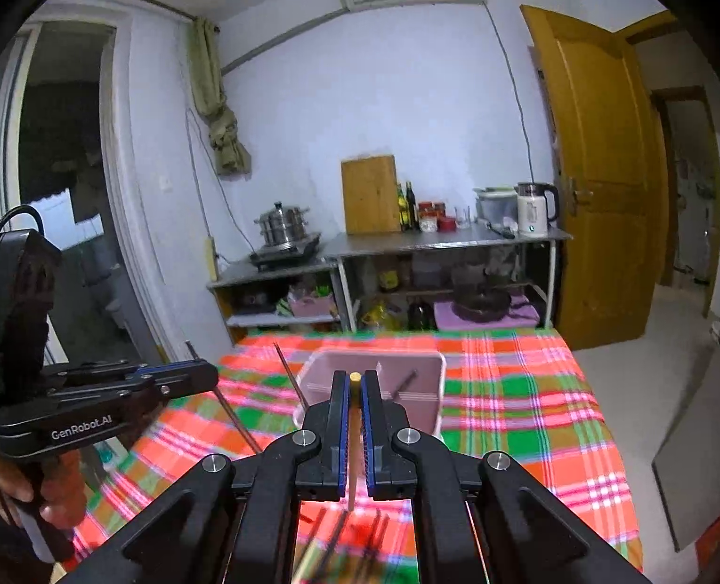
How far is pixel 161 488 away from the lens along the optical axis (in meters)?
0.278

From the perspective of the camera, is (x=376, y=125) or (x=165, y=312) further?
(x=376, y=125)

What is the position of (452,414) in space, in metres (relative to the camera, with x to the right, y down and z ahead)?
(0.129, 0.169, 0.362)

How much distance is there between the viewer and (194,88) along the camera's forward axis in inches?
45.99

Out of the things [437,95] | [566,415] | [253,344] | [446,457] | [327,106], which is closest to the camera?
[446,457]

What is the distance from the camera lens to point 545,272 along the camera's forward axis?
1.290 meters

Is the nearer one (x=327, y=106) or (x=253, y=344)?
(x=253, y=344)

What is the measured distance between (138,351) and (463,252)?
2.526 metres

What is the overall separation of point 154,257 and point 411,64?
5.600 feet

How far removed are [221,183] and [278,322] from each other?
0.963 m

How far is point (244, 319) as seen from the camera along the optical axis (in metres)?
1.536

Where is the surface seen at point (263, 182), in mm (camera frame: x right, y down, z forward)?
(-600, -699, 1674)

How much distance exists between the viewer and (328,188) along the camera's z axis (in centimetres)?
163.9

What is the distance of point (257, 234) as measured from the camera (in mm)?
1775

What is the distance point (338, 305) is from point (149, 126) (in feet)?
4.463

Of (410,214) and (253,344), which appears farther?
(410,214)

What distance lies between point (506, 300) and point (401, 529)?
4.276ft

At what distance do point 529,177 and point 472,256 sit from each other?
61.4cm

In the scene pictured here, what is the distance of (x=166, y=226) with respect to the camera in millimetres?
1155

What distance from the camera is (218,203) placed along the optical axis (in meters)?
1.509

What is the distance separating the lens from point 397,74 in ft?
4.281

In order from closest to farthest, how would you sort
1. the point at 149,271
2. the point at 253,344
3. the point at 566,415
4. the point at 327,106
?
the point at 566,415, the point at 253,344, the point at 149,271, the point at 327,106

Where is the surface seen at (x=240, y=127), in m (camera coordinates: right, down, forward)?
(-0.760, -1.078, 1.544)
